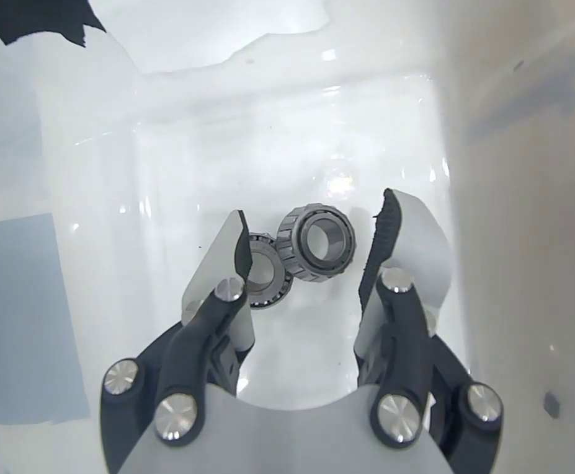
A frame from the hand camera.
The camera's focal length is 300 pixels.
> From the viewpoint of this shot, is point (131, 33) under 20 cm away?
yep
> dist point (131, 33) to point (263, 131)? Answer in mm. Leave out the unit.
73
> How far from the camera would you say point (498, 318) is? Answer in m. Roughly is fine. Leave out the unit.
0.13
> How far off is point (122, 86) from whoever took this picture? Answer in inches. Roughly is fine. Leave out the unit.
5
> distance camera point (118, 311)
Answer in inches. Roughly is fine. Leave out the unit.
7
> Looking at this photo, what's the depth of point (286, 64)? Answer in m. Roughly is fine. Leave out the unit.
0.13
